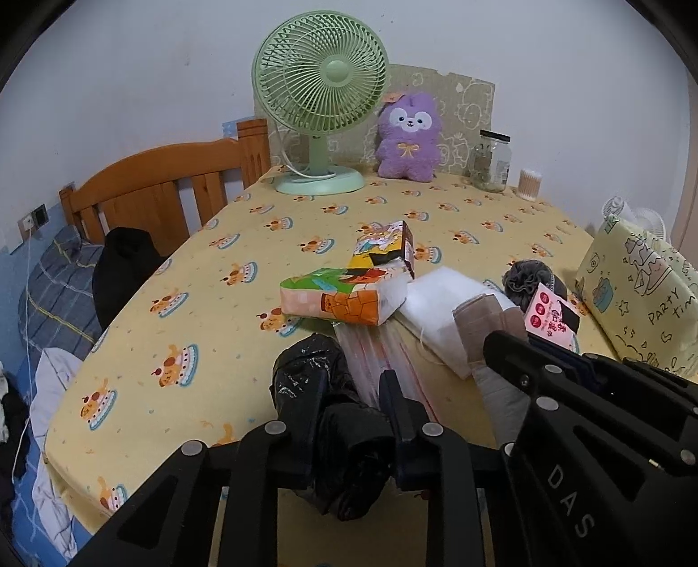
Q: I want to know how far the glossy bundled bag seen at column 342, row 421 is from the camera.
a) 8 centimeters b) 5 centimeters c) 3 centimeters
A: a
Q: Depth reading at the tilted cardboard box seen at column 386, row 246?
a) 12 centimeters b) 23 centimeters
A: b
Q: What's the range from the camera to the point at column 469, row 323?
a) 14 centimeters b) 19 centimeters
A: a
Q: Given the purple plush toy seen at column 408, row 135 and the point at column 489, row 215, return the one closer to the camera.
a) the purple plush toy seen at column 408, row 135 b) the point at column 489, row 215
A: b
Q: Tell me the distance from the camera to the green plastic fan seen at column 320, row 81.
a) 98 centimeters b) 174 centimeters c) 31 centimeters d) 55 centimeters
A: c
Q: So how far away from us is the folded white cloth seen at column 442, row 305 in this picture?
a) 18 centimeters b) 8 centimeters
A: a
